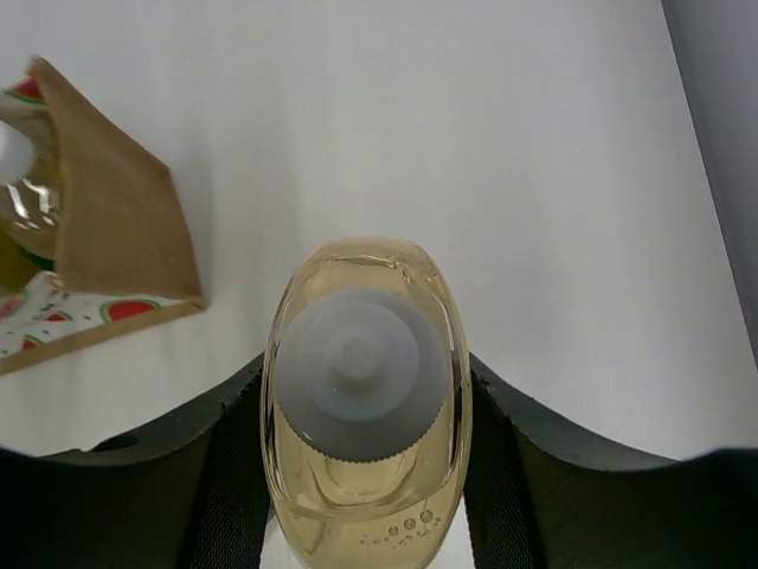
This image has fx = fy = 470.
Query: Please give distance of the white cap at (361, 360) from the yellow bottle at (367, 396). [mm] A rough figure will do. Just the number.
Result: 7
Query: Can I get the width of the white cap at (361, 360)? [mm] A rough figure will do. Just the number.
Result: 35
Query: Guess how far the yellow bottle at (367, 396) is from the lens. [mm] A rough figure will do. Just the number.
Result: 90
